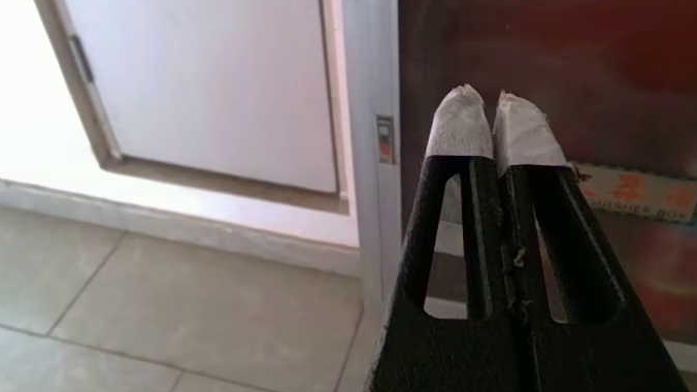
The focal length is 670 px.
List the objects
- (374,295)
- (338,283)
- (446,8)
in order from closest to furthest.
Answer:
(446,8), (374,295), (338,283)

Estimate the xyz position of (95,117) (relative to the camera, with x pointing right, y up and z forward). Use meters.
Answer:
(-0.513, 0.166, 1.452)

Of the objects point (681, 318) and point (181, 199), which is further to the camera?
point (181, 199)

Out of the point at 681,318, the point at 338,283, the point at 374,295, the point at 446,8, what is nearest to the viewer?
the point at 446,8

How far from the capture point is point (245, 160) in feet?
4.610

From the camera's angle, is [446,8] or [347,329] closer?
[446,8]

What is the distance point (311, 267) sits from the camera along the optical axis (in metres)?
1.494

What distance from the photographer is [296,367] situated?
4.415 feet

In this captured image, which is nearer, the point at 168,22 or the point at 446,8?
the point at 446,8

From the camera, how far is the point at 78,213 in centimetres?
163.8

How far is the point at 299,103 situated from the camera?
4.109 feet

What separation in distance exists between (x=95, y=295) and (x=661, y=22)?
125.3cm

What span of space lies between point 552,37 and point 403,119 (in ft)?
0.797

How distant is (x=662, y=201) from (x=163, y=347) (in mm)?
993

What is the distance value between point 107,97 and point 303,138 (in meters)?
0.418

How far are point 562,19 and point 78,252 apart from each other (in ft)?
4.063

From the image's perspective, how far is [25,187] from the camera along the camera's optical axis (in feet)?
5.404

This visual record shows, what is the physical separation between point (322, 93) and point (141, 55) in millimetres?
355

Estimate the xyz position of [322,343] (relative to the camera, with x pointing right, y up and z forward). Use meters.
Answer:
(-0.045, -0.289, 1.378)

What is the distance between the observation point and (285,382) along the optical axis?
132.8 cm

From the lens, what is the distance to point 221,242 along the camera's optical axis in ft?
5.048

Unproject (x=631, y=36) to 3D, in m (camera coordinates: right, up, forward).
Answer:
(0.325, 0.182, 0.725)

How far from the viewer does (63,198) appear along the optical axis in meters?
1.624
